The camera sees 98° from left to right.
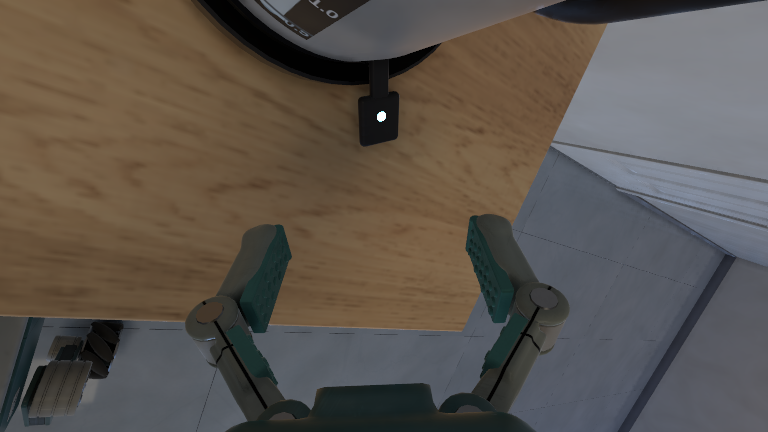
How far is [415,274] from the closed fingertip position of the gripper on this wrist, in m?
0.185

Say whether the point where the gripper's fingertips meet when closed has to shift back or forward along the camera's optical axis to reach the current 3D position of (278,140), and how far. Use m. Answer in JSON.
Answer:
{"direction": "forward", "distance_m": 0.084}

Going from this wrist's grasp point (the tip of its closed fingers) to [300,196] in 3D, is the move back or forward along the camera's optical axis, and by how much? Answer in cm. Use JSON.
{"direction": "forward", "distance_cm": 10.3}

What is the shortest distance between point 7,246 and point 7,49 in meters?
0.091

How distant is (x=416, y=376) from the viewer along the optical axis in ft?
5.462

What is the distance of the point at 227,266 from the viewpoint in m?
0.217

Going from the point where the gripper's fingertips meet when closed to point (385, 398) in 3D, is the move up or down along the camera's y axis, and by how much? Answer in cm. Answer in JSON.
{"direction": "down", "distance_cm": 2.4}

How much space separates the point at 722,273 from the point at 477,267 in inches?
180.35

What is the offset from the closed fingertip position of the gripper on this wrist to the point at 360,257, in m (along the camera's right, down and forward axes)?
(-0.016, 0.024, 0.143)

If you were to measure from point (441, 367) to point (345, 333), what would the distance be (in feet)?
2.199

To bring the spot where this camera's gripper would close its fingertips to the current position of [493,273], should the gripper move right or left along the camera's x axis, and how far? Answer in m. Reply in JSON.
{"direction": "right", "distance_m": 0.034}

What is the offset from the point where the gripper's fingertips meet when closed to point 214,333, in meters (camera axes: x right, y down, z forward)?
(-0.040, 0.021, -0.037)

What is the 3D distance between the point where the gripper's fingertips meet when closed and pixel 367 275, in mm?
158

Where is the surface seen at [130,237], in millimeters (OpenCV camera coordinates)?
(-140, 12, 186)

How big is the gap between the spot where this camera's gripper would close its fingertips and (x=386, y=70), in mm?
107

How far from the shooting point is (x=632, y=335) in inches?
112.97

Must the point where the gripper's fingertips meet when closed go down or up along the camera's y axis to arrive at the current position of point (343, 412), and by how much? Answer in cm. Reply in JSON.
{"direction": "down", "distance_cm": 2.6}

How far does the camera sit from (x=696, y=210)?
5.312 feet

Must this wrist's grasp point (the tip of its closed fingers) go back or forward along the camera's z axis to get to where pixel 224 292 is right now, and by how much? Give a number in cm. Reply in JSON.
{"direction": "back", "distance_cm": 2.6}

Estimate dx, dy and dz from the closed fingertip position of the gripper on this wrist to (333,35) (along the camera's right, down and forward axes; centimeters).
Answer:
(-1.8, -8.0, 1.4)
